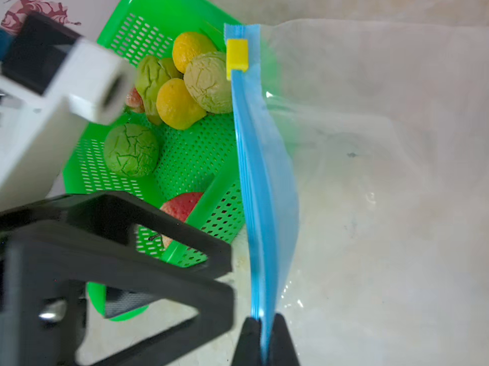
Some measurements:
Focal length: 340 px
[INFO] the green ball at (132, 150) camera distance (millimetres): 427
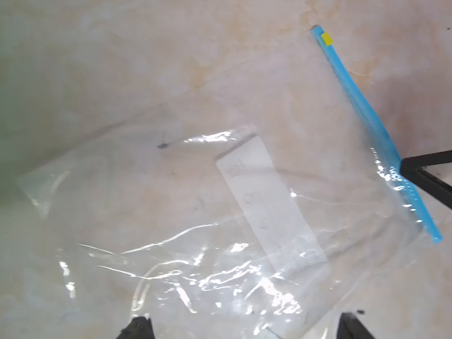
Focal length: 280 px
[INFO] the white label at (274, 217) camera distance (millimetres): 269
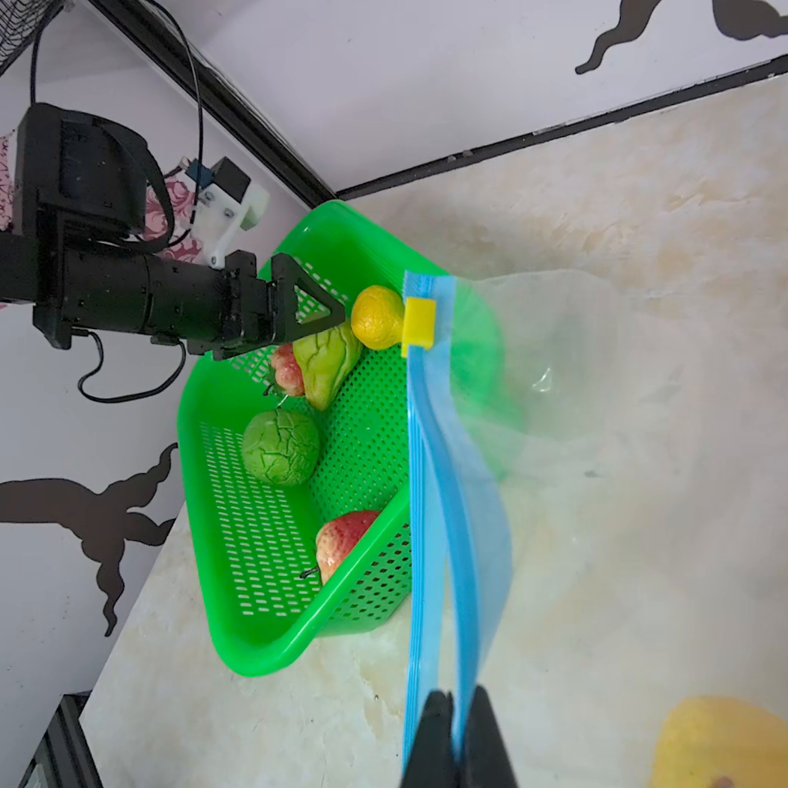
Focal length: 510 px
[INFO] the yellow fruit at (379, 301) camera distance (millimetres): 458
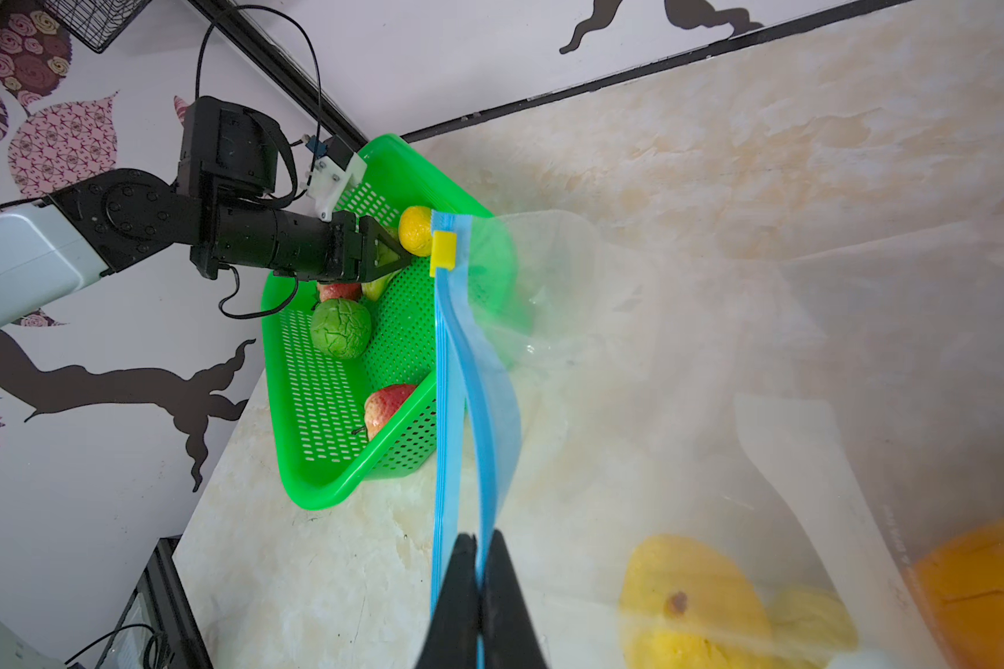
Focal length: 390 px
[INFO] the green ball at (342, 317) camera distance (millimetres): 451
